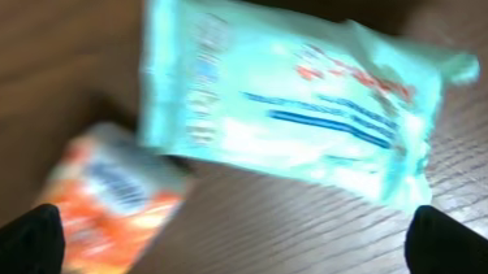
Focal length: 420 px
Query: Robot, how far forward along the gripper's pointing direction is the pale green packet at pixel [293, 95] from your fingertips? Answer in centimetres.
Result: 7.0
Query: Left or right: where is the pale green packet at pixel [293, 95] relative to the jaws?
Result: right
